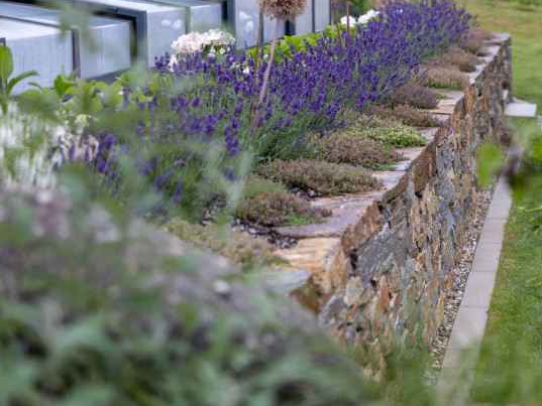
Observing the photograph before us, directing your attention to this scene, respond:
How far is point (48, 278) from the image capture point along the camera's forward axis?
1.32 meters

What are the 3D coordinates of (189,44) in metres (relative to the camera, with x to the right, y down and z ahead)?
(-0.48, -0.93, 4.54)

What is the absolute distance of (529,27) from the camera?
15.1 metres

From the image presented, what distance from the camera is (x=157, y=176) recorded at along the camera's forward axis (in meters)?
2.69

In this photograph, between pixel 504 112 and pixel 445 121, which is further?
pixel 504 112

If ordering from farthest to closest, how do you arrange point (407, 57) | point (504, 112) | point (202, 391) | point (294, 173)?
point (504, 112), point (407, 57), point (294, 173), point (202, 391)

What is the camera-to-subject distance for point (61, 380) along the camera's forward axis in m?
1.28

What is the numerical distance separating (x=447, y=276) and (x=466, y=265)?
550 mm

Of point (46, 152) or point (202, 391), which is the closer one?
point (202, 391)

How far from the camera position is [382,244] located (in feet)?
11.0

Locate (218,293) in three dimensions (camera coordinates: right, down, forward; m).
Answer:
(-0.10, 0.17, 1.46)

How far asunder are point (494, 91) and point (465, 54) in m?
1.29

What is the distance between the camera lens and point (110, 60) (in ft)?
16.5

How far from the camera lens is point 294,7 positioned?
3857 millimetres

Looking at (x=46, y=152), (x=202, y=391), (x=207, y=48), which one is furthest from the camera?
(x=207, y=48)

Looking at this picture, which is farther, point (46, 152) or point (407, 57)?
point (407, 57)

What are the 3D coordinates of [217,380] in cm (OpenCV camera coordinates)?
(-9, 28, 123)

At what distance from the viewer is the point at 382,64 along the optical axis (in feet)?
16.9

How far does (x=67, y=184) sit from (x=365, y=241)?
73.4 inches

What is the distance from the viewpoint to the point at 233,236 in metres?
2.55

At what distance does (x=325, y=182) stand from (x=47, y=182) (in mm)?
1459

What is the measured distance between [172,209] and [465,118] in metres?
4.30

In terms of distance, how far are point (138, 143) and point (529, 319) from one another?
271 cm
